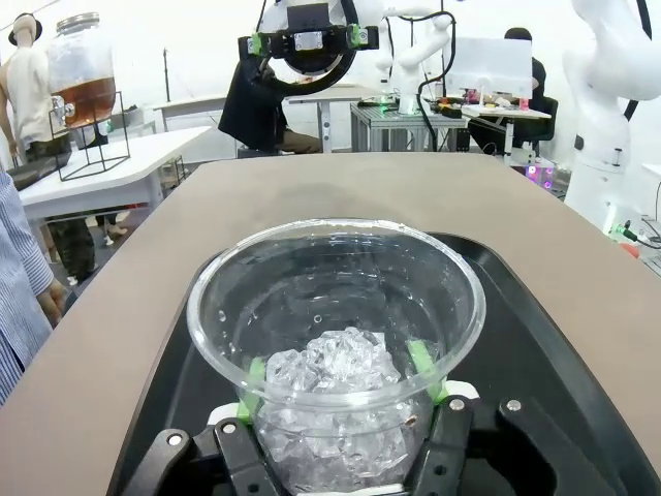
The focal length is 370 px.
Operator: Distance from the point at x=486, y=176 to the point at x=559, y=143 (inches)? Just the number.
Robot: 138.5
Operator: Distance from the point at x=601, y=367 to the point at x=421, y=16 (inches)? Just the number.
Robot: 88.4
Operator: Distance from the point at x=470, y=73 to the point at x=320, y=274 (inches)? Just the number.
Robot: 99.3
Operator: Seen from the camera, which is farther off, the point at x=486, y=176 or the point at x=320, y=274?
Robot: point at x=486, y=176
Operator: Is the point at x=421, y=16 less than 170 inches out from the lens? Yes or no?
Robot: Yes
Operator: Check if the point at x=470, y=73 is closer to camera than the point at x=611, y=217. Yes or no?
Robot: No
